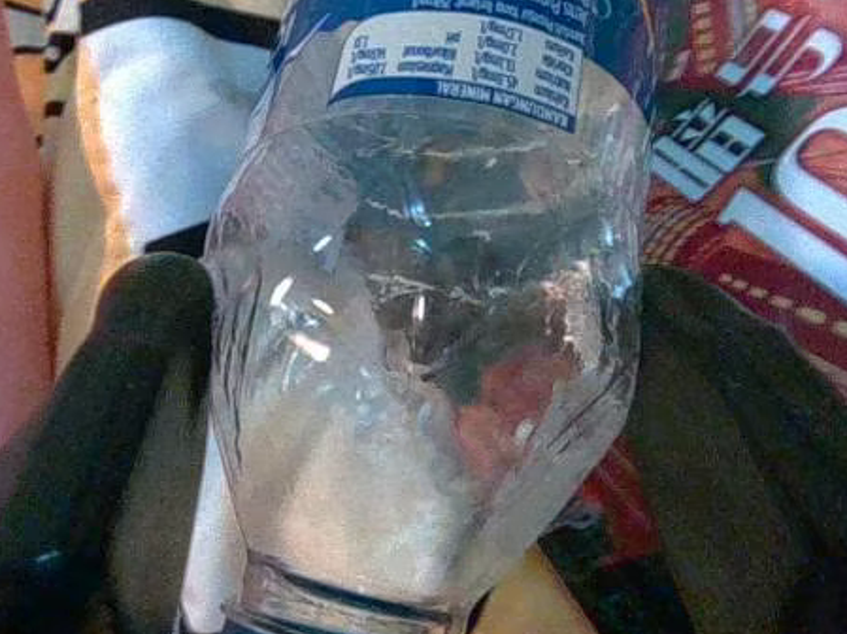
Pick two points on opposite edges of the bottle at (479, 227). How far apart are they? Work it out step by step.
True size ≈ 5.3 cm
Endpoints: (222, 205), (639, 241)
Size in the image = √((639 − 222)² + (241 − 205)²) = 419 px
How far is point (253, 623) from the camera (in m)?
0.086
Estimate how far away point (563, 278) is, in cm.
8.8
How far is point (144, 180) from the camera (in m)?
0.146
